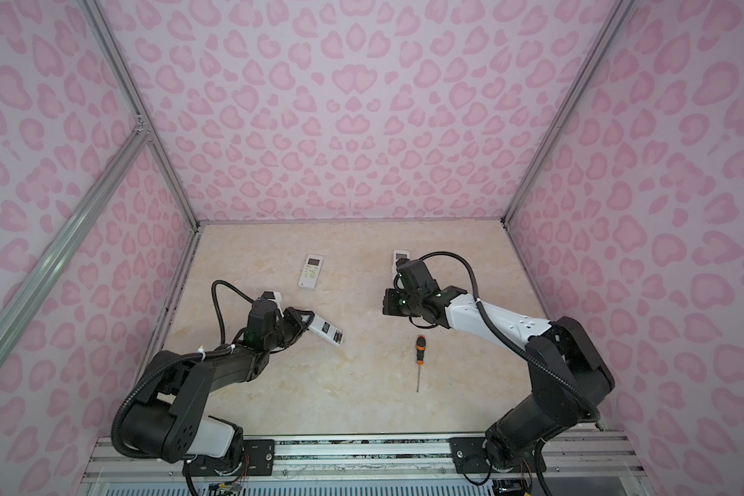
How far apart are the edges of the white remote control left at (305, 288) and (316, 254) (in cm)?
12.9
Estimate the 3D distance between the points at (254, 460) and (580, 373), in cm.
66.4
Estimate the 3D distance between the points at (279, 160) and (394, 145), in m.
0.369
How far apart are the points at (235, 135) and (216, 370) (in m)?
0.742
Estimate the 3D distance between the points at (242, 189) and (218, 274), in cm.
30.6
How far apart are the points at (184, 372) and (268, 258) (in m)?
0.646
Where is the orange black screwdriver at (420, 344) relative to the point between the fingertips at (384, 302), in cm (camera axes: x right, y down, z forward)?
10.0, 11.7, -0.9
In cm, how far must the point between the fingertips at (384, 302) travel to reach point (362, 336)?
11.9
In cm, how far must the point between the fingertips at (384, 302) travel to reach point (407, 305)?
14.5
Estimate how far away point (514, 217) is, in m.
1.237
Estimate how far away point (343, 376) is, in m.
0.869
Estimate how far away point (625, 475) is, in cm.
73.2
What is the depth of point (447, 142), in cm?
102.5
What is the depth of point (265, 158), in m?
1.061
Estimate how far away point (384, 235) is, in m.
1.196
